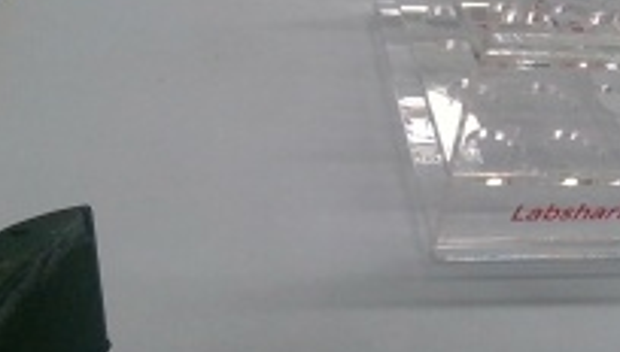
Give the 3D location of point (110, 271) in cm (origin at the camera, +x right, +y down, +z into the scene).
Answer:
(-5.8, 2.8, 19.3)

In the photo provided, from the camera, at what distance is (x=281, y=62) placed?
28.1 centimetres

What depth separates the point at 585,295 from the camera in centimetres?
19.1

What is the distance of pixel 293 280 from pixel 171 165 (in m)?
0.066

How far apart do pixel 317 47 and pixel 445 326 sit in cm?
15.0

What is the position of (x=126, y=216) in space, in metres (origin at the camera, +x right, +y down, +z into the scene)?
(-0.058, 0.013, 0.210)

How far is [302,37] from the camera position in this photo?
295 mm

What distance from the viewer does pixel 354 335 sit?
0.585ft

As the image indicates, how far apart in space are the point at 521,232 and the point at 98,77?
17.3 cm

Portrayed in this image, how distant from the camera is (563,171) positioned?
183 millimetres

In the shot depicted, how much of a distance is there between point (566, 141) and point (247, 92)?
127 mm

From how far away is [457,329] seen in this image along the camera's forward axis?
180 mm

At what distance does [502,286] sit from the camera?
0.193m

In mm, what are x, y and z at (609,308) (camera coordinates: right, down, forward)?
(87, 39, 187)

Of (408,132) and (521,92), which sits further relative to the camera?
(408,132)

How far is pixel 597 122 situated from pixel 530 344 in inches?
2.53

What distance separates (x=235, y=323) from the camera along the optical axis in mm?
180

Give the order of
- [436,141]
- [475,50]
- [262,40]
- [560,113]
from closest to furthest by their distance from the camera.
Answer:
[475,50] → [560,113] → [436,141] → [262,40]

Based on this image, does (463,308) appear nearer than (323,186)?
Yes

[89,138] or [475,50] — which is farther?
[89,138]

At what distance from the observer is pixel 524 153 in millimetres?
184

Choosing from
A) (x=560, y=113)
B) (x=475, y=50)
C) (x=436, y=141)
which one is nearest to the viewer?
(x=475, y=50)
